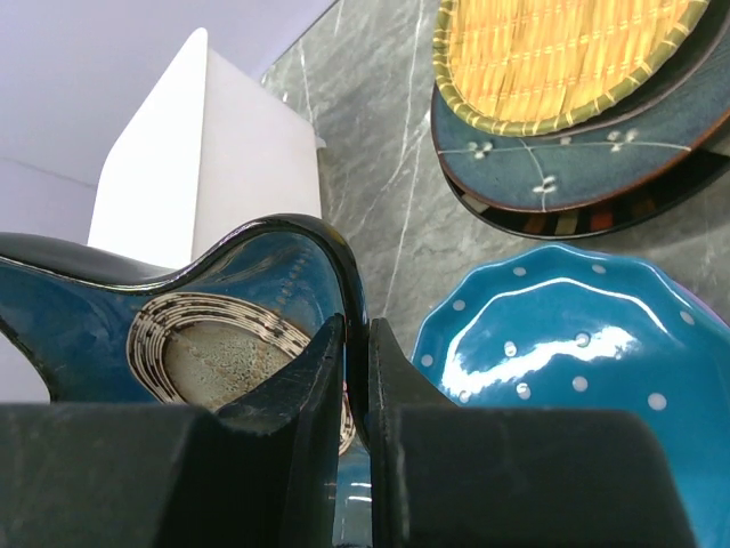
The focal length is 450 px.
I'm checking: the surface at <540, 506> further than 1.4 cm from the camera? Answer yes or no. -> yes
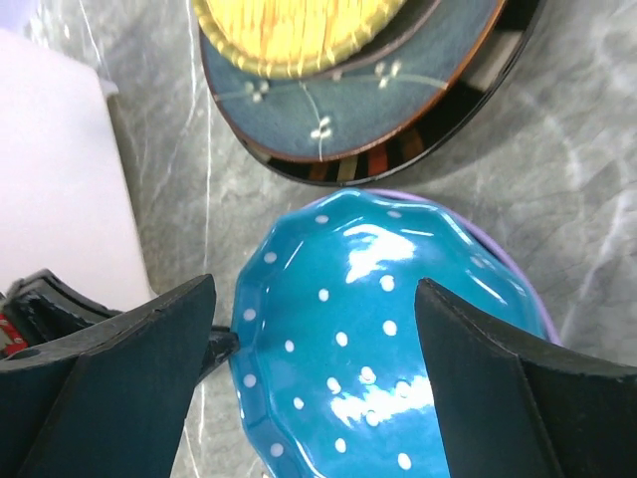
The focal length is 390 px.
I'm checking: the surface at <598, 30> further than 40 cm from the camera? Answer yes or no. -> no
